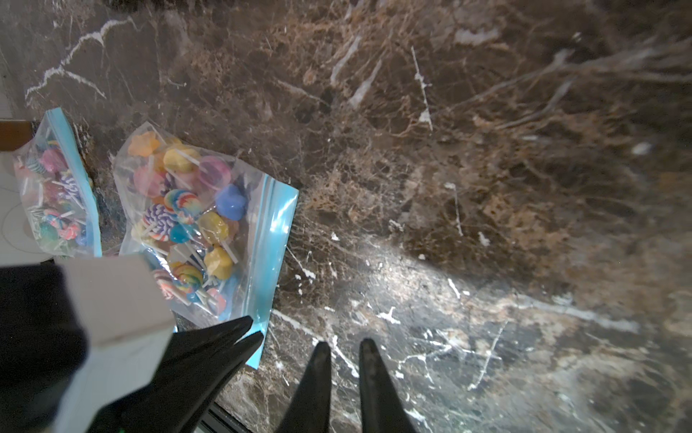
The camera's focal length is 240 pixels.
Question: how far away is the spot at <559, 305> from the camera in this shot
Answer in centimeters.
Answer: I'd say 10.4 centimetres.

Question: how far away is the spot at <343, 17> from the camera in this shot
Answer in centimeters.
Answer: I'd say 11.7 centimetres.

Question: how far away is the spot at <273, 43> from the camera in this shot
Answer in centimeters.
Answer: I'd say 13.7 centimetres.

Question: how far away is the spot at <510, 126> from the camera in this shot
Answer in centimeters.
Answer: I'd say 9.8 centimetres.

